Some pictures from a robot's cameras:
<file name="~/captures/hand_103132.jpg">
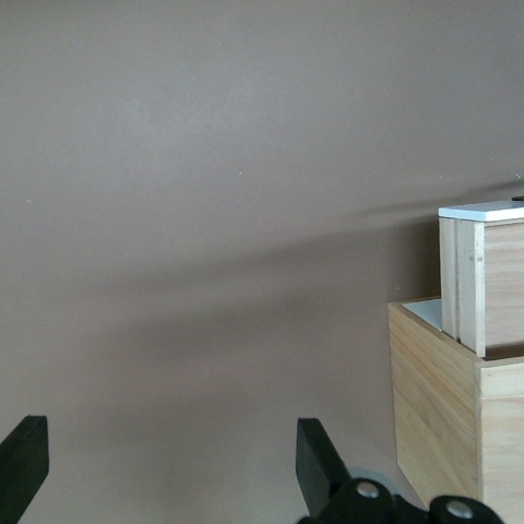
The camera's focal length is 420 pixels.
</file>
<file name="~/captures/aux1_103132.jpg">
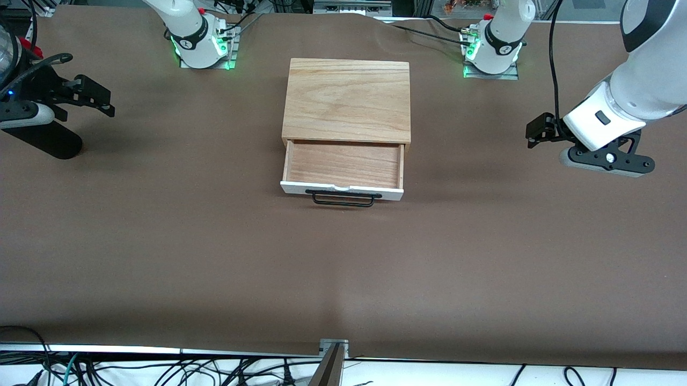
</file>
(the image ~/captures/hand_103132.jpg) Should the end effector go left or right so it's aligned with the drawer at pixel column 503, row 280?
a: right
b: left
a
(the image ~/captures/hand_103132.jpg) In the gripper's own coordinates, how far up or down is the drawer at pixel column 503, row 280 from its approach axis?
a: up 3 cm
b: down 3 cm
a
